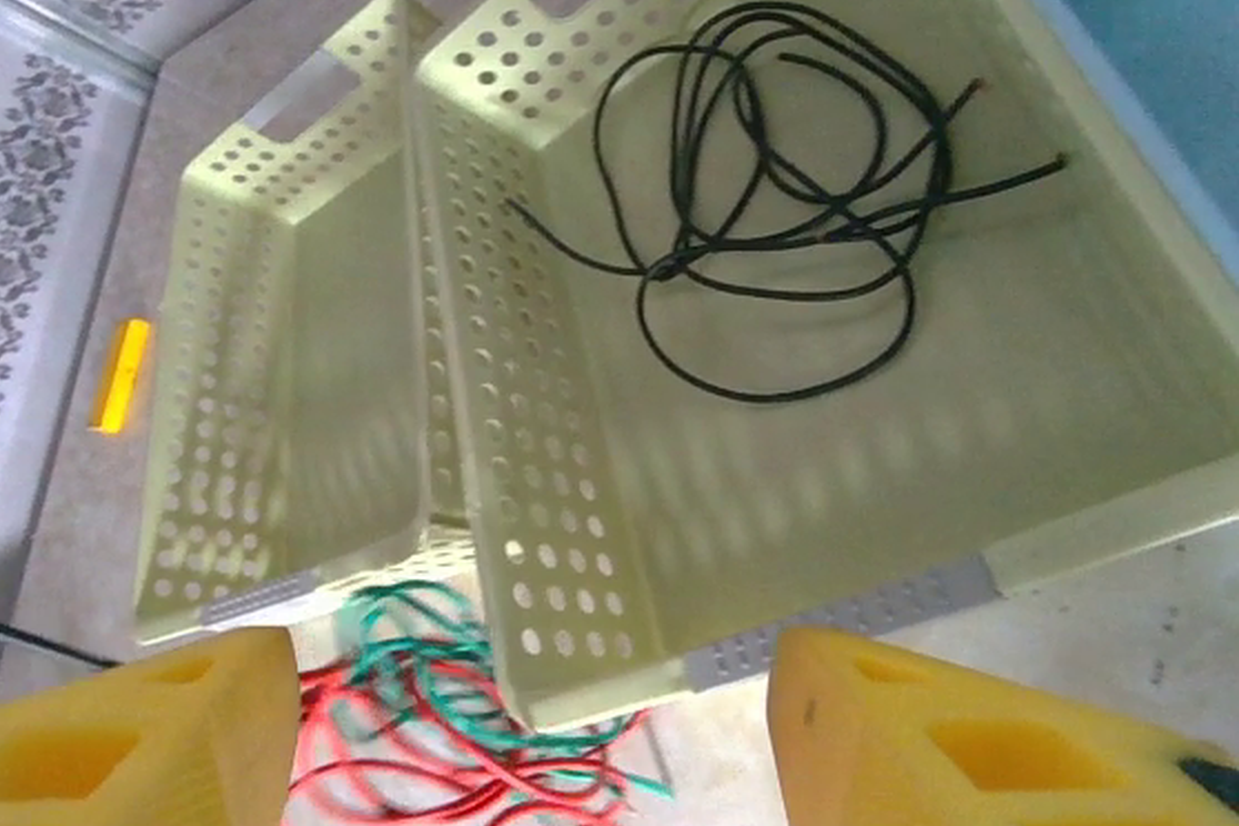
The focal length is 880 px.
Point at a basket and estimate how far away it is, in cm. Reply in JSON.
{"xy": [658, 520], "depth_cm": 33.6}
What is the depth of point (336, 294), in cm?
53.3
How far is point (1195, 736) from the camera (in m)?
0.218
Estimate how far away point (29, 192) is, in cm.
82.4
